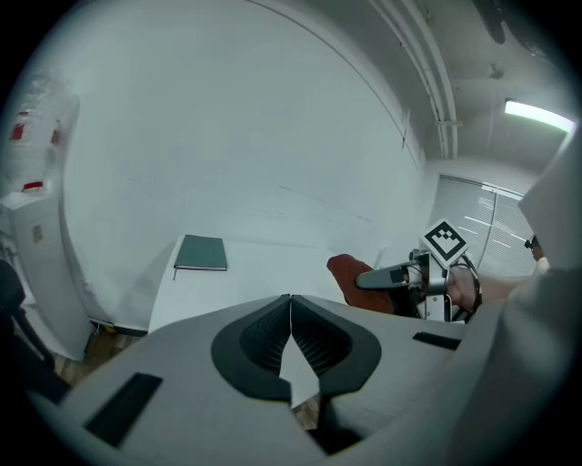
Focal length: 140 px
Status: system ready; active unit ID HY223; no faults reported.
So is the spot at pixel (336, 330) further from the camera than 4 inches, would you say?
no

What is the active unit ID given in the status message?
The active unit ID is HY223.

depth of the cloth at (351, 272)
Answer in inches.
9.4

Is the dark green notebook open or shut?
The dark green notebook is shut.

Tell me if the spot at pixel (317, 293) is beyond 10 inches from the camera.
yes

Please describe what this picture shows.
A wide-angle view shows a white table against a pale wall, with a dark green notebook on it and a second gripper bearing a black-and-white marker holding a reddish-brown item on the right.

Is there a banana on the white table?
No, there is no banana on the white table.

